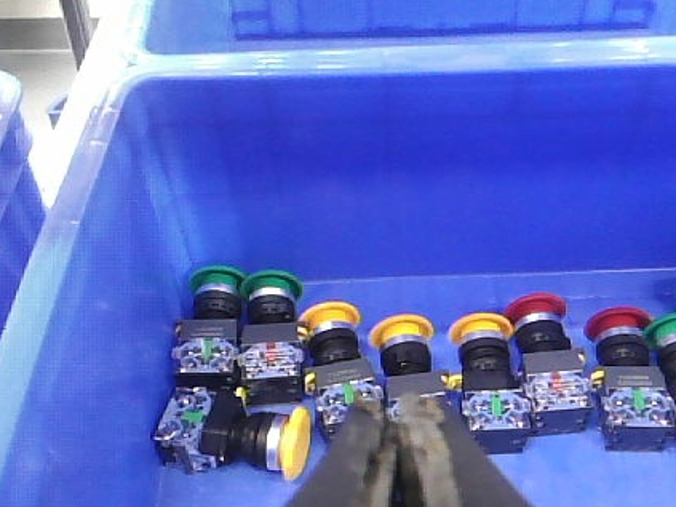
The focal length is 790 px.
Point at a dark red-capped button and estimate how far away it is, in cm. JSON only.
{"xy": [622, 315], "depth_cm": 45.9}
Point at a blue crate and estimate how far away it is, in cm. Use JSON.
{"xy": [518, 168], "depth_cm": 45.3}
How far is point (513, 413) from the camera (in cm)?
42.2
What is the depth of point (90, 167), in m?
0.352
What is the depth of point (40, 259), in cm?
31.1
